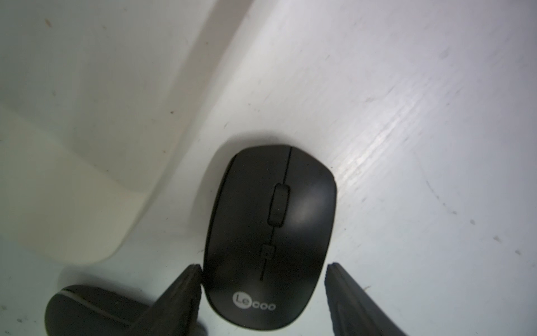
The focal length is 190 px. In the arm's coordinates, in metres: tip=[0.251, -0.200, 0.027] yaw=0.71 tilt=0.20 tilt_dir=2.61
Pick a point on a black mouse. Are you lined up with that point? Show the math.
Black mouse: pixel (271, 224)
Where the gripper would land: (266, 272)
Offset right in the image ≈ 0.003 m
Offset up in the image ≈ 0.028 m
Image right, in the arm's axes = (cos(yaw), sin(yaw)) = (cos(0.71), sin(0.71)) = (0.758, 0.652)
Image up, in the arm's axes = (-sin(yaw), cos(yaw)) = (-0.652, 0.758)
Move = offset right × image right + offset up × image up = 0.003 × (0.758, 0.652) + 0.028 × (-0.652, 0.758) = (-0.016, 0.023) m
Target = tip + move = (0.251, -0.200) + (-0.016, 0.023) = (0.235, -0.177) m
Length of the move = √((-0.016)² + 0.023²) = 0.028 m
Lined up (within 0.02 m)? 0.028 ≥ 0.02, so no
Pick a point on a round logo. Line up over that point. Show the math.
Round logo: pixel (241, 298)
Where the gripper would land: (266, 272)
Offset right in the image ≈ -0.010 m
Offset up in the image ≈ -0.004 m
Image right, in the arm's axes = (cos(yaw), sin(yaw)) = (cos(0.71), sin(0.71)) = (0.758, 0.652)
Image up, in the arm's axes = (-sin(yaw), cos(yaw)) = (-0.652, 0.758)
Move = offset right × image right + offset up × image up = -0.010 × (0.758, 0.652) + (-0.004) × (-0.652, 0.758) = (-0.005, -0.010) m
Target = tip + move = (0.251, -0.200) + (-0.005, -0.010) = (0.246, -0.210) m
Length of the move = √((-0.005)² + (-0.010)²) = 0.011 m
Lined up to begin with (within 0.02 m)? 0.011 < 0.02, so yes
